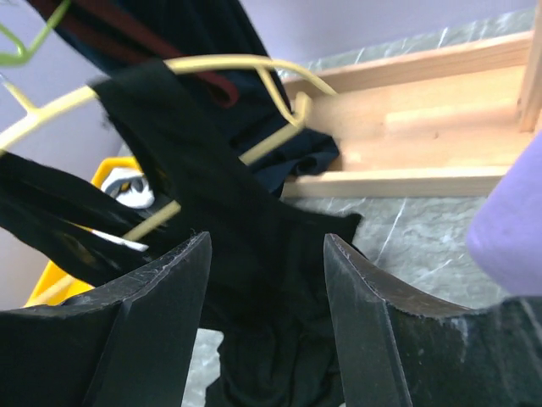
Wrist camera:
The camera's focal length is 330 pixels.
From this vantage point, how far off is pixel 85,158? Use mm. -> Pixel 85,158 has a depth from the camera of 844 millimeters.
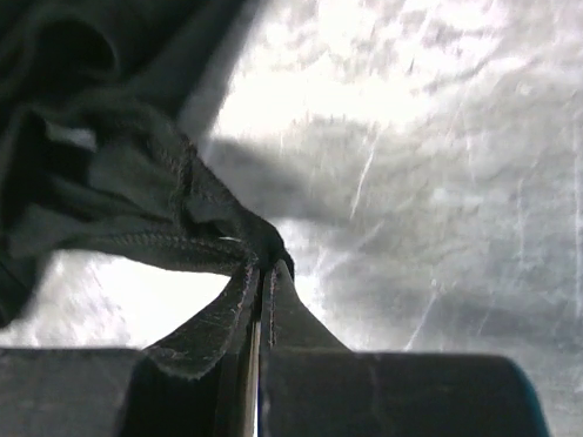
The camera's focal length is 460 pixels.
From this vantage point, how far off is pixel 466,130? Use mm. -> Pixel 466,130 has a depth from the camera of 204 millimeters.
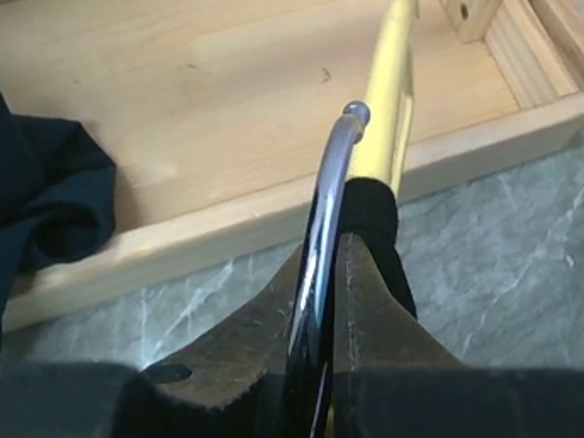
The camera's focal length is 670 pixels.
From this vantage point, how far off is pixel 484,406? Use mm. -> Pixel 484,406 has a depth from the camera of 33 millimeters.
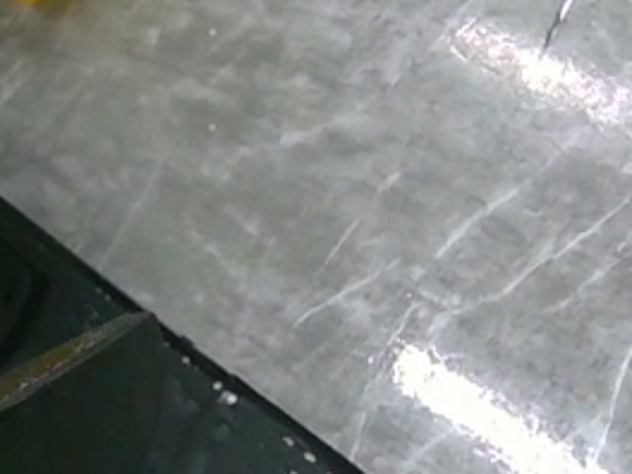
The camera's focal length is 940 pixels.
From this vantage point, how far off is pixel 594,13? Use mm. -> Pixel 594,13 has a depth from the camera of 327 millimeters.
